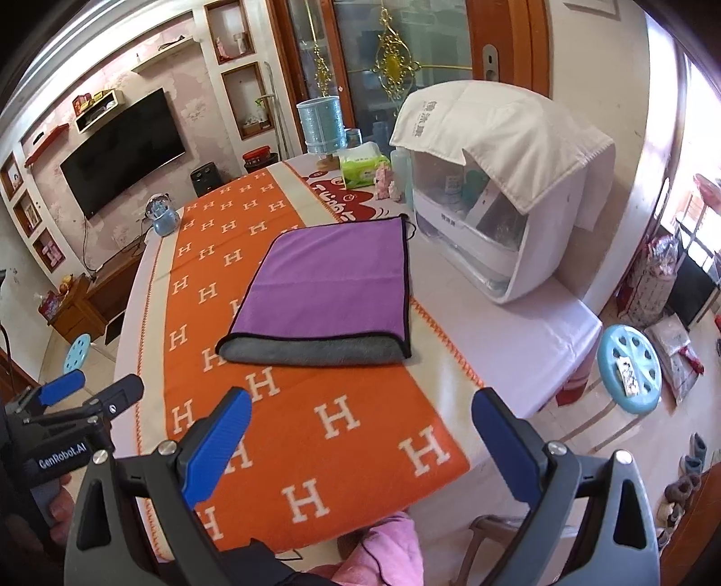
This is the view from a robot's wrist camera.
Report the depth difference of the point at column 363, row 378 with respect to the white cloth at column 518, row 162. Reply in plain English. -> The gap is 14 centimeters.
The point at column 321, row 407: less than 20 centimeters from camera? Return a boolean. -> false
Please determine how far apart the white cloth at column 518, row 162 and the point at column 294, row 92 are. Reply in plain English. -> My estimate is 169 centimeters.
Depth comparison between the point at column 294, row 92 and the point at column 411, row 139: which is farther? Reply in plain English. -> I think the point at column 294, row 92.
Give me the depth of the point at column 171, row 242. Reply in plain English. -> Depth: 72 centimeters.
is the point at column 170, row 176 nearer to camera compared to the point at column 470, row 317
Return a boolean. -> false
